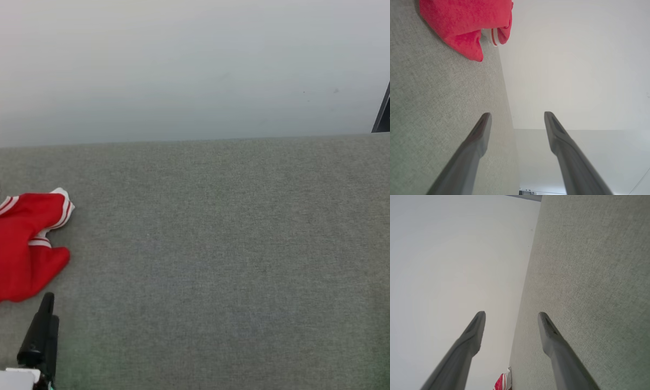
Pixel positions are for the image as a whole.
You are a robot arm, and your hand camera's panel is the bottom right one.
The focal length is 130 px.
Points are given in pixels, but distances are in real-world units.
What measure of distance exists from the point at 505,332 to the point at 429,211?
0.611 meters

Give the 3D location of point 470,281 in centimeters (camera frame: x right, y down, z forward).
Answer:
(-22.8, -5.2, 60.2)

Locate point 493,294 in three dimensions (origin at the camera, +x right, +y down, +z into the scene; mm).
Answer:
(-127, 11, 628)

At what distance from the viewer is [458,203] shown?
0.477 m

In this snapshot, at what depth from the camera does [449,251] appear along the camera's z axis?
1.765 feet

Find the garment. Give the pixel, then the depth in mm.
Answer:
(503, 382), 481 mm

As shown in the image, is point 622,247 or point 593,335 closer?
point 622,247

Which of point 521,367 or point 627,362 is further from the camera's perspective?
point 521,367

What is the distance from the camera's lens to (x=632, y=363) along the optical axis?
0.362ft

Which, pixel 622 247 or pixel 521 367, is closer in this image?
pixel 622 247

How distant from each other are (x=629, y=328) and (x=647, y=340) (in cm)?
1.4

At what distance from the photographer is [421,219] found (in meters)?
0.469

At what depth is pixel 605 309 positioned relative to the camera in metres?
0.134

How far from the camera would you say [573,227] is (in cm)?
18.6

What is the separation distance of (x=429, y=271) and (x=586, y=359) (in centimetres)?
63.4

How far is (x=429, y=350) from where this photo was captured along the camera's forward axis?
0.651m

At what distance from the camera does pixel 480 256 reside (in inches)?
22.57

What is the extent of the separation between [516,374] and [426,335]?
488mm
